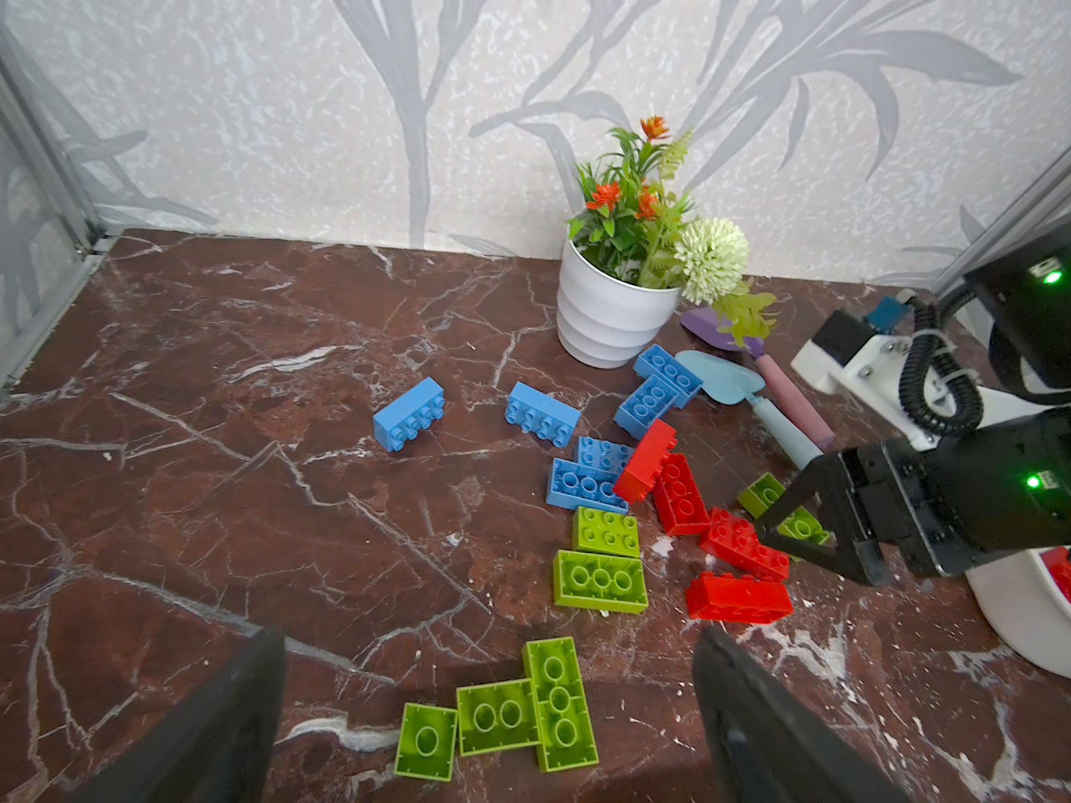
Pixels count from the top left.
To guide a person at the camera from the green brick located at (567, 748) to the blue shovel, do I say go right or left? right
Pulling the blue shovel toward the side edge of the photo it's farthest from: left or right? left
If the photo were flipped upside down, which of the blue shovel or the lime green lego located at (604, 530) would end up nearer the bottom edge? the blue shovel
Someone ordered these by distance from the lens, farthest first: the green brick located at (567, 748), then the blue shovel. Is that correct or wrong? wrong
